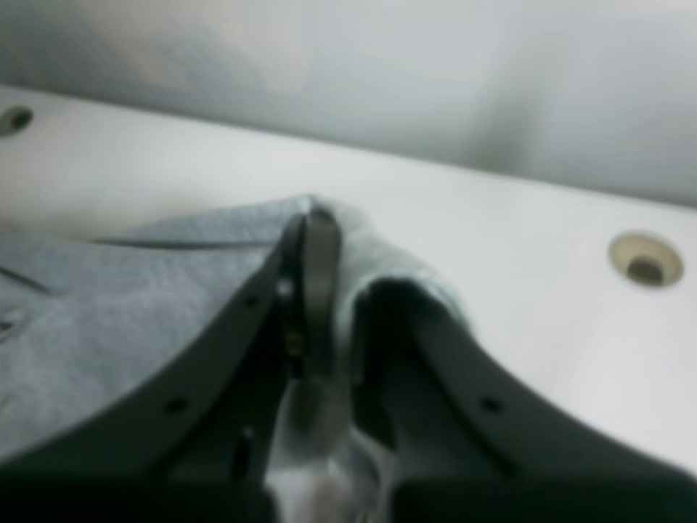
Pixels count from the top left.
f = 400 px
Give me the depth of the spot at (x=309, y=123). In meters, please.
0.602 m or so.
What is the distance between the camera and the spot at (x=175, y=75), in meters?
That's 0.623 m.
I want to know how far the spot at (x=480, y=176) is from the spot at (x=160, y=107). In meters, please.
0.562 m
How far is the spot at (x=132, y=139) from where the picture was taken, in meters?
0.607 m from the camera.
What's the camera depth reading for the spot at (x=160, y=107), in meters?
It's about 0.697 m away.
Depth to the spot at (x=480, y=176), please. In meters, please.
Around 0.490 m.
